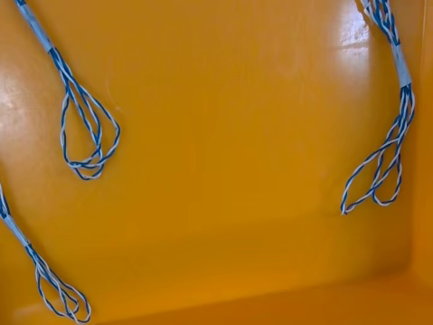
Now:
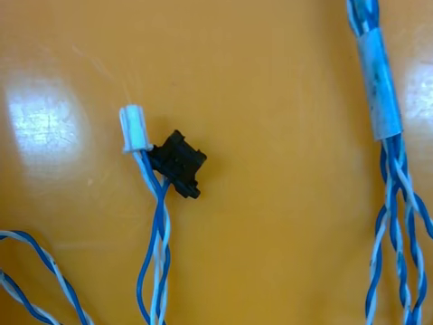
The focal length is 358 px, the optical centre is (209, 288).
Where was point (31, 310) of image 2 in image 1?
out of view
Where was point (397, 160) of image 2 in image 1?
[57, 60]
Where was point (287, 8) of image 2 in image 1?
out of view
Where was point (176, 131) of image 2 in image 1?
out of view
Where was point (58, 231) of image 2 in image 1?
out of view
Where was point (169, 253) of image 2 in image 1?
out of view
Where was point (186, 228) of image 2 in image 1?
out of view
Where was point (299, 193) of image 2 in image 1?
[28, 83]
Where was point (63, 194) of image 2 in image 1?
out of view
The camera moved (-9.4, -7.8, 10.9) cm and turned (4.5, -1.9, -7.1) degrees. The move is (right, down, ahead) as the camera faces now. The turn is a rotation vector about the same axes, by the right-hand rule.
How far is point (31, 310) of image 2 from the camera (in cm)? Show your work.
Same point in image 1: out of view, so can't triangulate
Depth ≈ 8.8 cm
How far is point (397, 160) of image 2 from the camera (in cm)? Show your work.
Same point in image 1: (57, 60)
Lens distortion: small
Corrected for the turn = (57, 60) rotated by (-4.5, 1.9, 7.1) degrees = (103, 85)
Shift in x = 103 − 397 = -294 px
Pixels from centre = 103 − 209 = -106 px
Depth = (focal length × move right − pixels from centre × move ahead) ÷ shift = (358 × (-9.4) − (-106) × 10.9) ÷ (-294) = (-3365.2 − (-1155.4)) ÷ (-294) = -2209.8 ÷ (-294) = 7.5 cm
